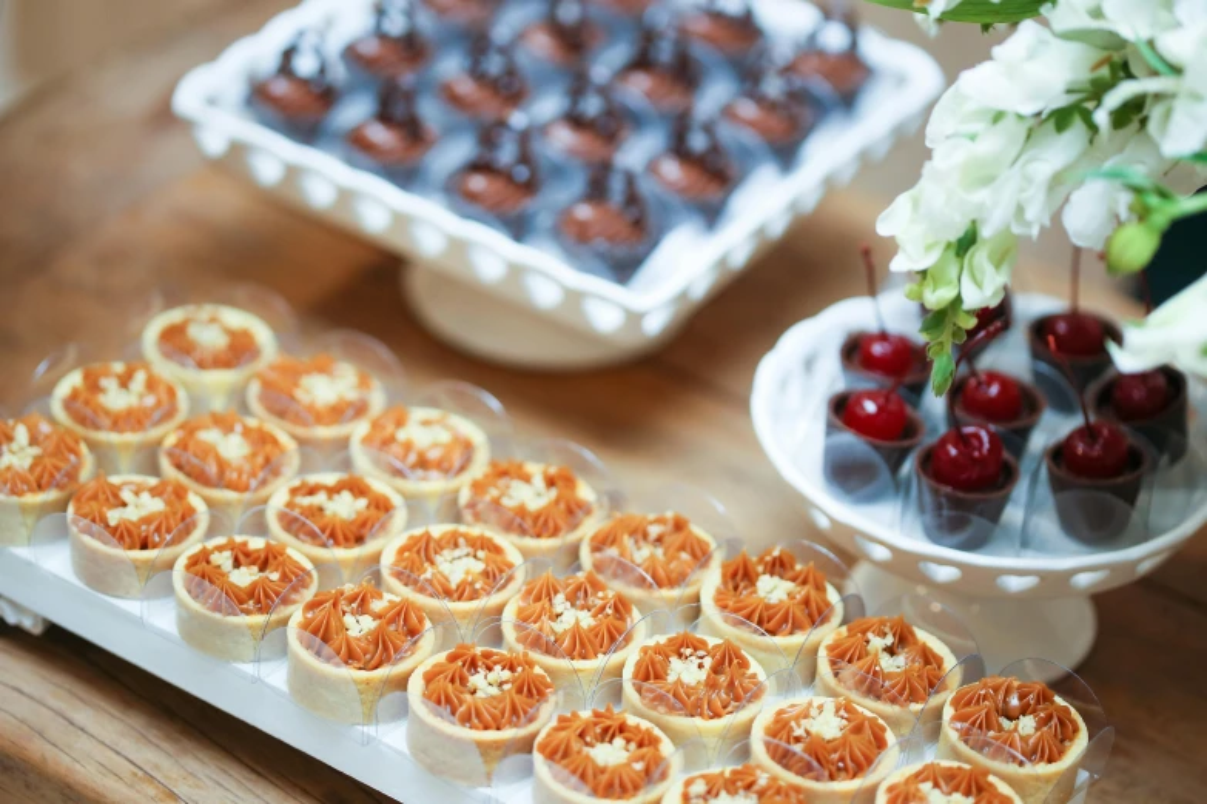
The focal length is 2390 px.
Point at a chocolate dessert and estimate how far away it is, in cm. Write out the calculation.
Location: (500, 176)
Edges: (498, 222), (504, 122)
Apparent span = sqrt((504 - 498)^2 + (222 - 122)^2) = 100 px
True span: about 4.0 cm
Distance = focal length * true span / apparent span = 2390 * 4.0 / 100 = 95.6 cm
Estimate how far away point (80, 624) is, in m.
0.804
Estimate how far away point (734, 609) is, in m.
0.785
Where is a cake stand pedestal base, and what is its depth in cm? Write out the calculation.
Location: (506, 327)
Edges: (404, 293), (651, 348)
Apparent span = sqrt((651 - 404)^2 + (348 - 293)^2) = 253 px
True span: about 10.2 cm
Distance = focal length * true span / apparent span = 2390 * 10.2 / 253 = 96.4 cm
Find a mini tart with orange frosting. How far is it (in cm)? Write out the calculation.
Location: (734, 787)
Edges: (668, 790), (811, 798)
Apparent span = sqrt((811 - 668)^2 + (798 - 790)^2) = 143 px
True span: about 4.3 cm
Distance = focal length * true span / apparent span = 2390 * 4.3 / 143 = 71.9 cm
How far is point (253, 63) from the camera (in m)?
1.015
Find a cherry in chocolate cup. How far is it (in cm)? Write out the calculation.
Location: (961, 505)
Edges: (917, 504), (1007, 504)
Apparent span = 1007 - 917 = 90 px
True span: about 2.9 cm
Distance = focal length * true span / apparent span = 2390 * 2.9 / 90 = 77.0 cm
